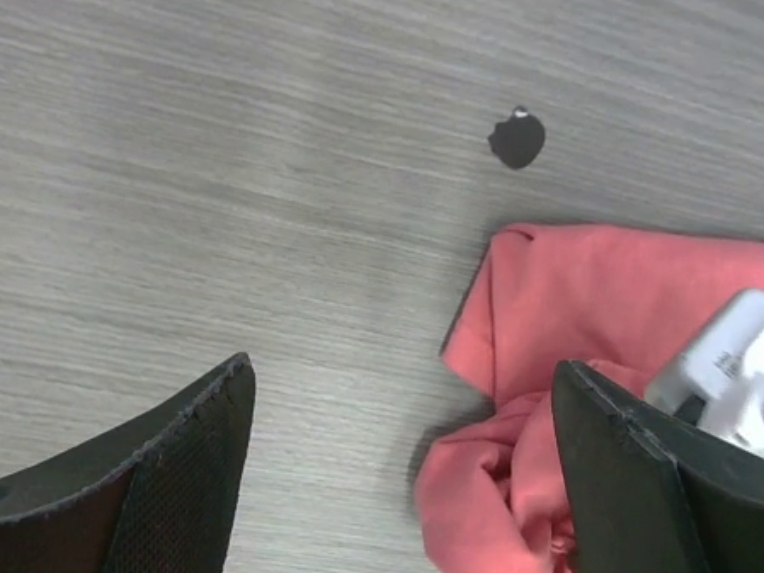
Q: how far are the fingertips from the pink shirt @ (x=644, y=310)? Roughly is fine. Tell me briefly. -> Roughly 20 centimetres.
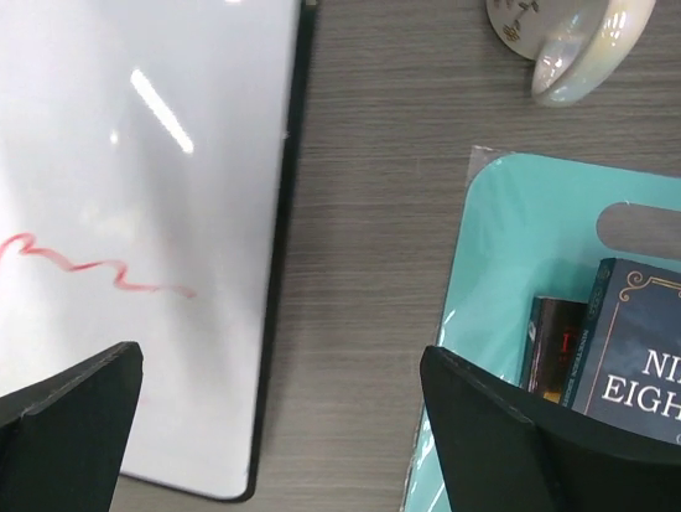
Q: how far are the fingertips from the mug @ (x=568, y=40)? Roughly is fine. Tell me briefly. -> Roughly 24 centimetres.
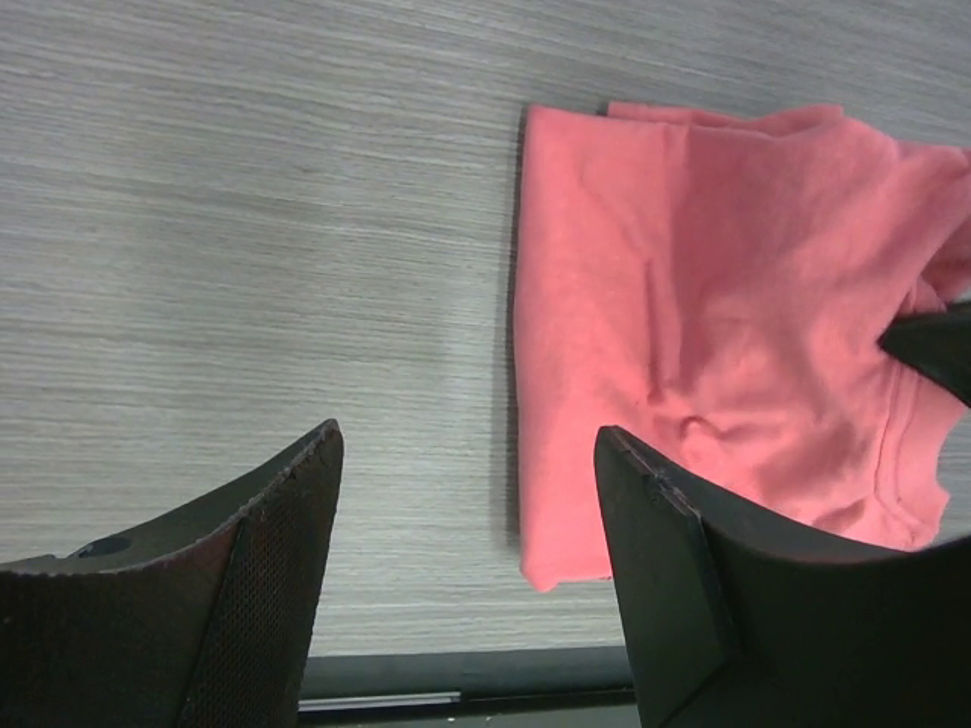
Q: how far are the fingertips from the pink shirt @ (x=713, y=304)? Roughly is fine. Tell me briefly. -> Roughly 18 centimetres.
